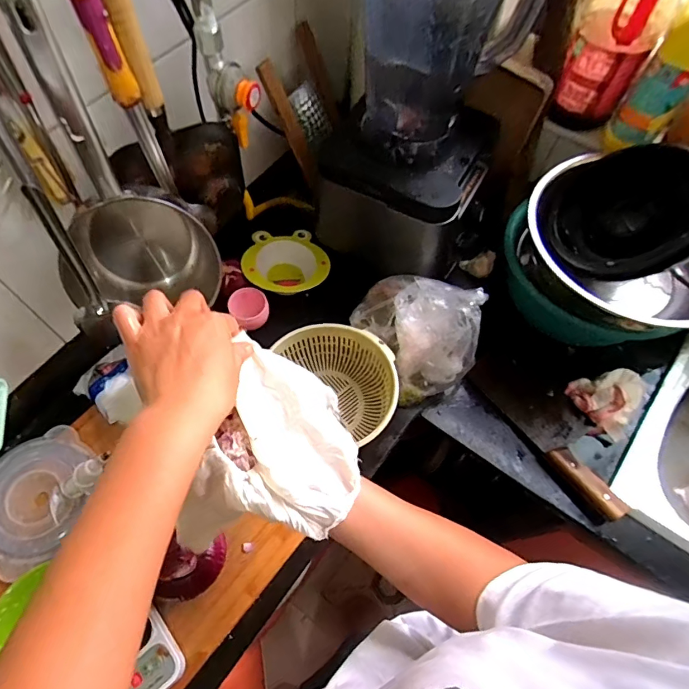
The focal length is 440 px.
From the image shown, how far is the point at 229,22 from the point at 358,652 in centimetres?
81.8

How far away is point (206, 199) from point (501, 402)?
0.538m

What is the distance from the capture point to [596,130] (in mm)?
761

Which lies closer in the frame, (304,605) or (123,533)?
(123,533)

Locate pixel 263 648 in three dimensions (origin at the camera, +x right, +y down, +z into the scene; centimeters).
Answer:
(-21.8, 82.2, 111.3)

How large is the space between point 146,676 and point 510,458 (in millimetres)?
569

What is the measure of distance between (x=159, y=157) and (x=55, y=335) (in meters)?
0.325

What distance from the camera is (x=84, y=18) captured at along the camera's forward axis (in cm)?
39.5

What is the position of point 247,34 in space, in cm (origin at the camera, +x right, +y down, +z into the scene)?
(-14.9, -46.3, 70.5)

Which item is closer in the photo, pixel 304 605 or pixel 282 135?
pixel 282 135

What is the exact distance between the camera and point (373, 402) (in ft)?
2.317

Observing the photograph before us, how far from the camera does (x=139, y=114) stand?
482 mm

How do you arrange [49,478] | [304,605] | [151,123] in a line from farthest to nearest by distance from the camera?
1. [304,605]
2. [49,478]
3. [151,123]

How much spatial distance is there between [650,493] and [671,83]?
0.558 meters

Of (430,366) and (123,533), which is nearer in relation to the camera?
(123,533)

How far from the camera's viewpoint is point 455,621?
0.364 meters

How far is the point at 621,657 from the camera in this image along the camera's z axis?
228 mm

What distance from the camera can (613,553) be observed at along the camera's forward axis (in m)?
0.619

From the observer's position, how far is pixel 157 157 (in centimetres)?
52.4

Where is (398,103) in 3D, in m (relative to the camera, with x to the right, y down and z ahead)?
(0.069, -0.315, 0.625)

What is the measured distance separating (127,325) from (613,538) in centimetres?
67.6

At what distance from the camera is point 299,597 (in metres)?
1.218

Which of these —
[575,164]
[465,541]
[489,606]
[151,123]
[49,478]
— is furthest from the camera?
[575,164]
